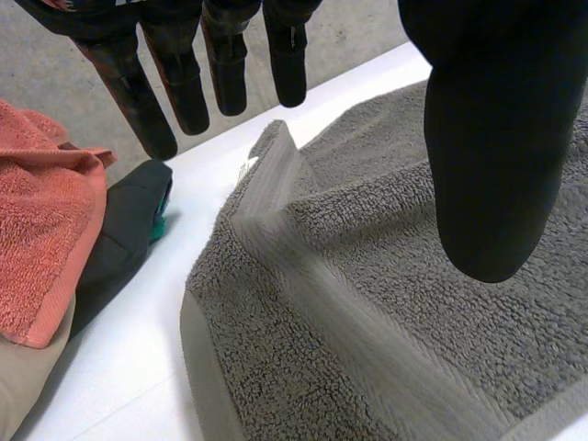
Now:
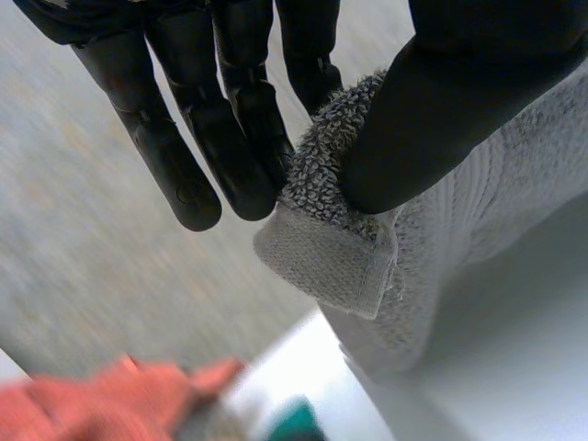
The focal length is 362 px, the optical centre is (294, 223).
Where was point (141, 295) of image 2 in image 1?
[12, 91]
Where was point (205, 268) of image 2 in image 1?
[87, 84]
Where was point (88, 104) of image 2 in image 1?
out of view
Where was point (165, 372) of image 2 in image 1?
[46, 118]
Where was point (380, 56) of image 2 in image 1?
out of view
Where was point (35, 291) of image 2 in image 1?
out of view
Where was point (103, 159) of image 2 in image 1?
out of view
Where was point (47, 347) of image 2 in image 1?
out of view
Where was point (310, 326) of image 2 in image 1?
[179, 159]
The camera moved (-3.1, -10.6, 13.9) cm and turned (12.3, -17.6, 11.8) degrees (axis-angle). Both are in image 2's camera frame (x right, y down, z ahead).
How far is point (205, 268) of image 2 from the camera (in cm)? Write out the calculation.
Same point in image 1: (87, 84)
Lens distortion: small
Corrected for the turn = (87, 84) rotated by (-12.3, 17.6, -11.8) degrees = (209, 205)
Shift in y = 205 − 268 = -63 px
Pixels from centre = 205 − 223 = -18 px
Depth = (focal length × move down − pixels from centre × move ahead) / shift = (362 × (-10.6) − (-18) × 13.9) / (-63) = (-3837.2 − (-250.2)) / (-63) = -3587 / (-63) = 56.9 cm
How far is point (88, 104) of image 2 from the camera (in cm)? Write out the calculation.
Same point in image 1: out of view, so can't triangulate
Depth by eye ≈ 51.9 cm
